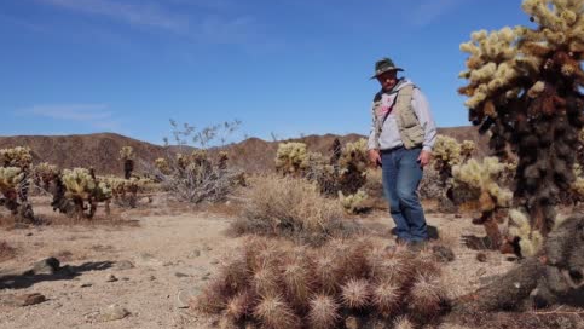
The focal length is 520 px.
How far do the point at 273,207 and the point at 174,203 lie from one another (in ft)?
22.8

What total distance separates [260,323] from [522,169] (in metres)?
3.86

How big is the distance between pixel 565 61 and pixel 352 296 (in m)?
3.73

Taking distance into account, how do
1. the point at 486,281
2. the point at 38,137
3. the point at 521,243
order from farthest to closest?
the point at 38,137 → the point at 521,243 → the point at 486,281

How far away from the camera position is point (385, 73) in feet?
17.9

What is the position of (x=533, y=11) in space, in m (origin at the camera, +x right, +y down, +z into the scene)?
(2.50, -1.58, 5.35)

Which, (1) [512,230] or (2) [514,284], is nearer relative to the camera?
(2) [514,284]

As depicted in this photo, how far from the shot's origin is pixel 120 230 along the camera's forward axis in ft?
28.0

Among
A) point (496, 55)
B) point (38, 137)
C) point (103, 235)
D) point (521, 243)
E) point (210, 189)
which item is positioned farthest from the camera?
point (38, 137)

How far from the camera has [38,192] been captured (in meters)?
22.2

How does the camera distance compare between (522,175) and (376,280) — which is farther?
(522,175)

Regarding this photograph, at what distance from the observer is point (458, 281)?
14.2ft

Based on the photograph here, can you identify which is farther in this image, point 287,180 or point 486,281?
point 287,180

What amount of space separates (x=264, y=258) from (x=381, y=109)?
3050 mm

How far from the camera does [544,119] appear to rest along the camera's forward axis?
5309 millimetres

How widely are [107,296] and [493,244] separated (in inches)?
162

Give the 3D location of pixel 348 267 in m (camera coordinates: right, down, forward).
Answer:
(0.32, 0.57, 2.88)

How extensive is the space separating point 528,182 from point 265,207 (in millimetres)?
3773

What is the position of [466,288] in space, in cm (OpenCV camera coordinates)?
(137, 98, 406)

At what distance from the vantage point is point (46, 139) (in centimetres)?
4830

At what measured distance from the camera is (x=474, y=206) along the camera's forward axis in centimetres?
628

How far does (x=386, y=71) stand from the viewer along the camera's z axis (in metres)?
5.44

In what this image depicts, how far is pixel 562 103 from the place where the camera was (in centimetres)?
512
